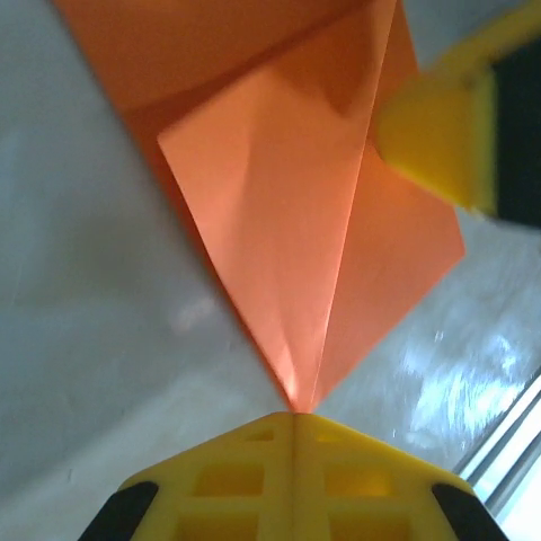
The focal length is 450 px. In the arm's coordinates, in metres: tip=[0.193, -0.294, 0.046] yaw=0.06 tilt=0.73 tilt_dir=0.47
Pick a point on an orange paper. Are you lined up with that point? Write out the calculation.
Orange paper: at (246, 98)
Going straight down, the gripper lands at: (214, 383)
Offset right in the image ≈ 0.008 m
Offset up in the image ≈ 0.074 m
Image right, in the arm's axes = (cos(yaw), sin(yaw)) = (cos(0.06), sin(0.06)) = (0.998, 0.060)
Image up, in the arm's axes = (-sin(yaw), cos(yaw)) = (-0.060, 0.998)
Move = offset right × image right + offset up × image up = 0.008 × (0.998, 0.060) + 0.074 × (-0.060, 0.998) = (0.004, 0.074) m
Goal = tip + move = (0.193, -0.294) + (0.004, 0.074) = (0.197, -0.220) m
Distance to move = √(0.004² + 0.074²) = 0.074 m
Lined up (within 0.02 m)? 0.074 ≥ 0.02, so no
